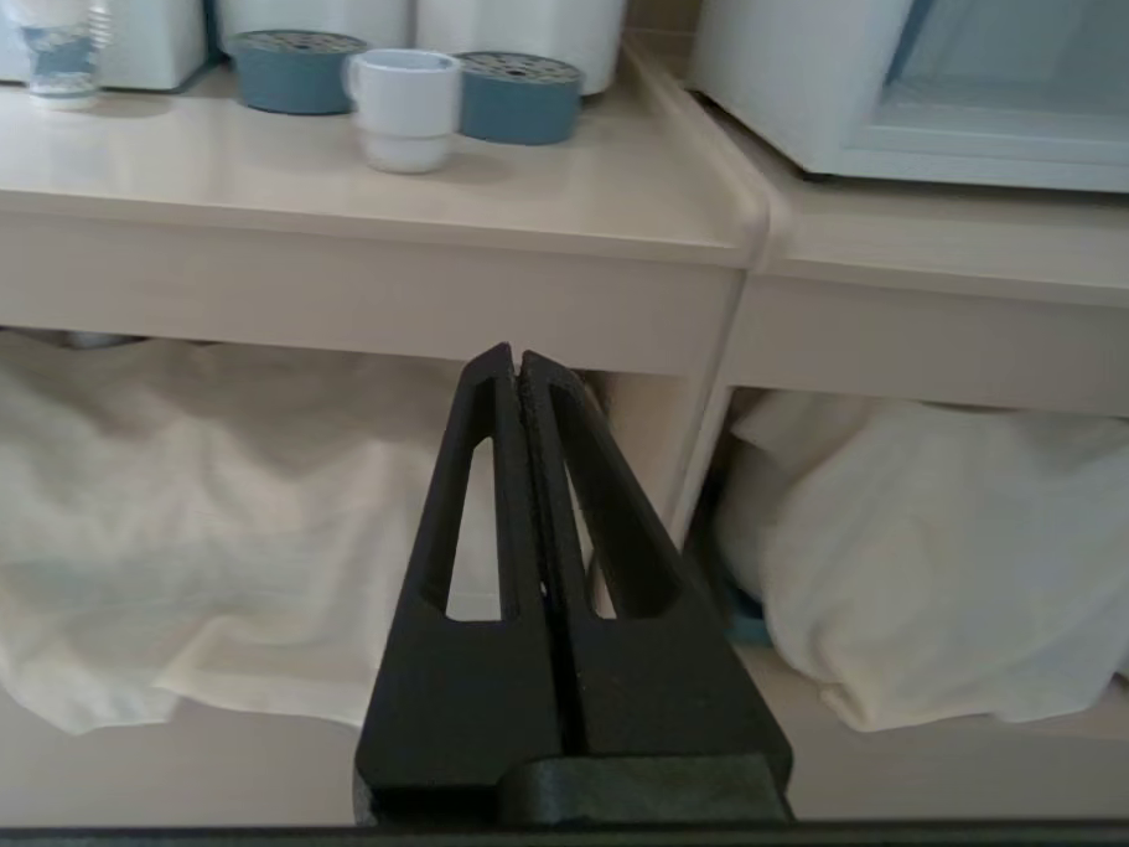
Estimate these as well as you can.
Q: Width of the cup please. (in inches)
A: 2.9 inches
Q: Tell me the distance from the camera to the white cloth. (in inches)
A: 31.1 inches
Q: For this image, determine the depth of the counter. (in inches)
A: 20.9 inches
